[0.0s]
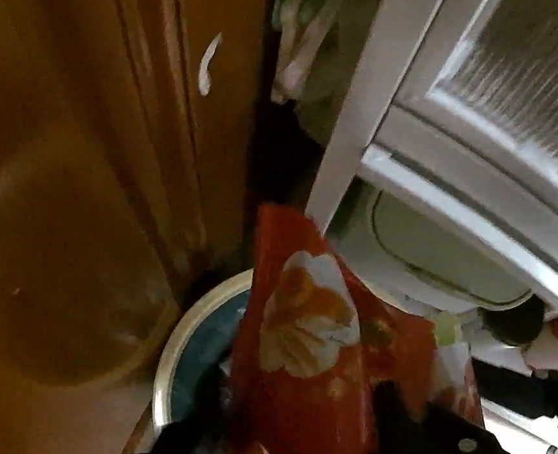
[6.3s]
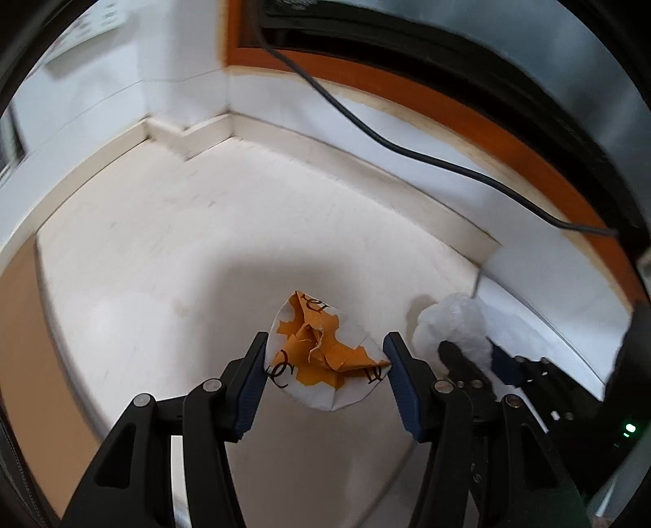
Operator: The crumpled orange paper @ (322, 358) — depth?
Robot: 9cm.
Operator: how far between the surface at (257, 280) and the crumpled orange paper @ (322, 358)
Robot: 12cm.
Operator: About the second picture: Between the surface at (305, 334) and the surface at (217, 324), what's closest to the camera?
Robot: The surface at (305, 334).
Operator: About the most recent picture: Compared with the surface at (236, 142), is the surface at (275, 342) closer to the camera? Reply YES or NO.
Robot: YES.
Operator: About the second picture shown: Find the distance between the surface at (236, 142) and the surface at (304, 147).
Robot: 12cm.
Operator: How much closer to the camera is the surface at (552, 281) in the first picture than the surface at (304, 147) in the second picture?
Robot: 9cm.
